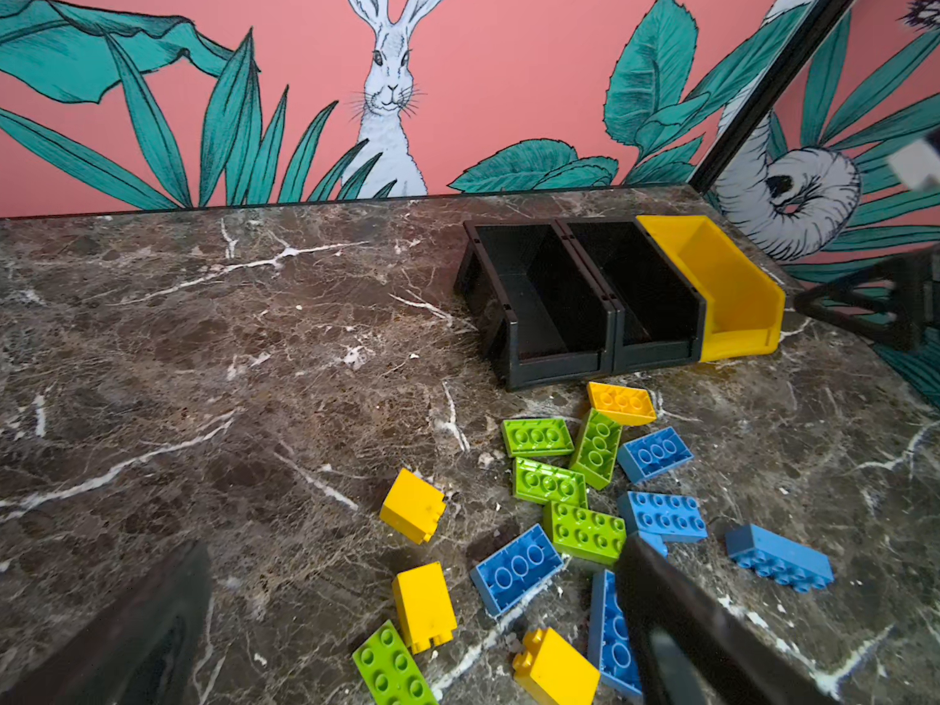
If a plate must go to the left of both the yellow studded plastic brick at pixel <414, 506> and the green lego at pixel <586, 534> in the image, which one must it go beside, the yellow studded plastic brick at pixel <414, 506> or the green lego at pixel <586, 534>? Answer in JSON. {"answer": "the yellow studded plastic brick"}
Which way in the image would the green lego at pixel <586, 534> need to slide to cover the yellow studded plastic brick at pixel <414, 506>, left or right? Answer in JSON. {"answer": "left"}
